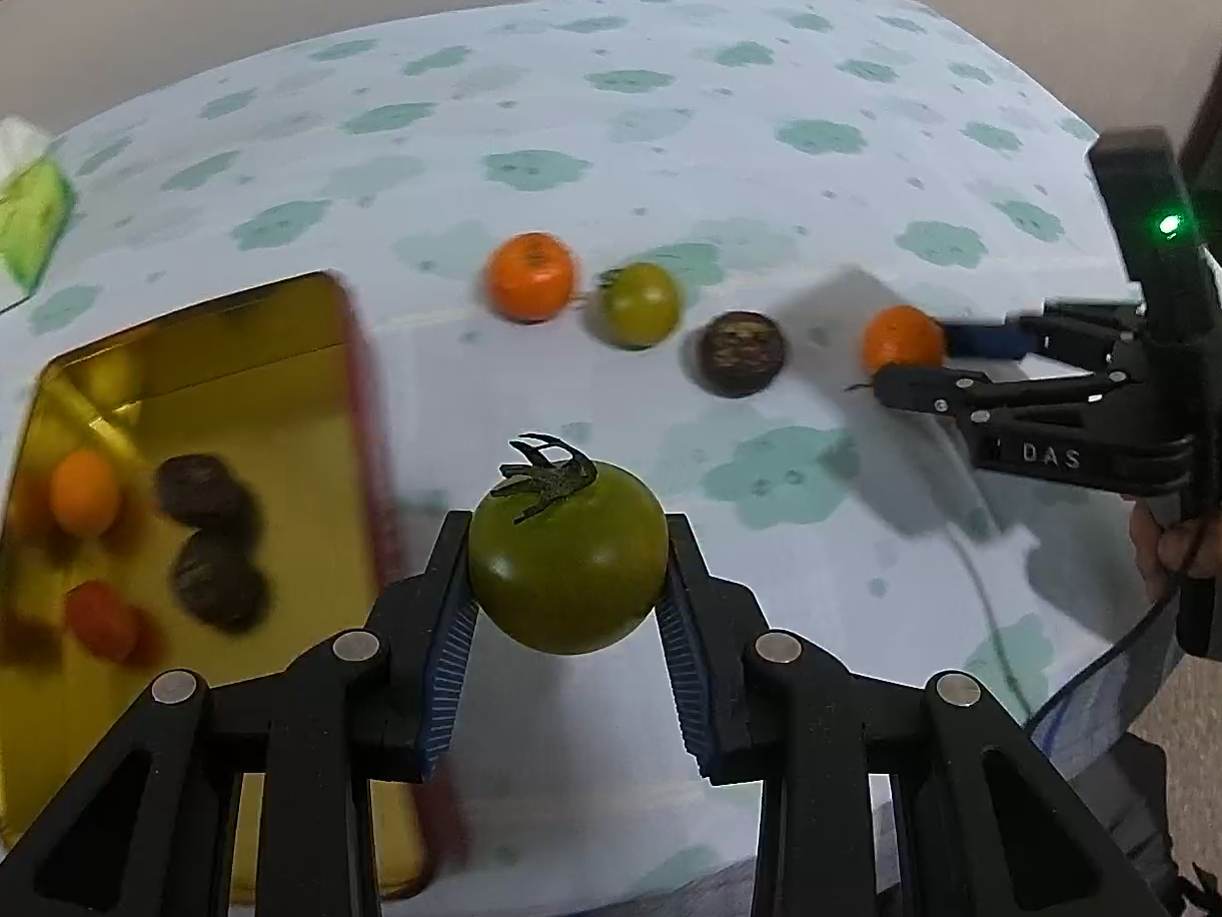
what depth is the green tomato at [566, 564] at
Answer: 9.7 centimeters
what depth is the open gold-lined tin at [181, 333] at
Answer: 24.3 centimeters
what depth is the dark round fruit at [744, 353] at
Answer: 24.5 centimeters
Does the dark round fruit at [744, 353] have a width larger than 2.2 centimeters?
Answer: yes
